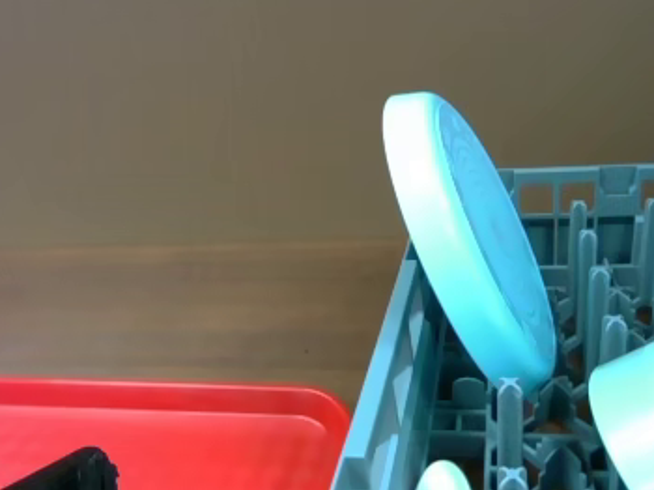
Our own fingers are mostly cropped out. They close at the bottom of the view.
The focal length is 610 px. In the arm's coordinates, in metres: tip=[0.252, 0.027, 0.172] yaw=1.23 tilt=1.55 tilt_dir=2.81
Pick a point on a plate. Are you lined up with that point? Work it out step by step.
Plate: pixel (464, 242)
Where the gripper would land if lowered vertically: below the image
Gap right in the image ≈ 0.022 m
Gap up in the image ≈ 0.172 m
Image right, in the arm's axes = (cos(yaw), sin(yaw)) = (cos(1.23), sin(1.23)) = (0.334, 0.942)
Image up, in the arm's axes = (-sin(yaw), cos(yaw)) = (-0.942, 0.334)
Move = gap right × image right + gap up × image up = 0.022 × (0.334, 0.942) + 0.172 × (-0.942, 0.334) = (-0.155, 0.078) m
Goal = tip + move = (0.252, 0.027) + (-0.155, 0.078) = (0.097, 0.105) m
Length of the move = √((-0.155)² + 0.078²) = 0.174 m
Lined up (within 0.02 m)? 0.174 ≥ 0.02, so no
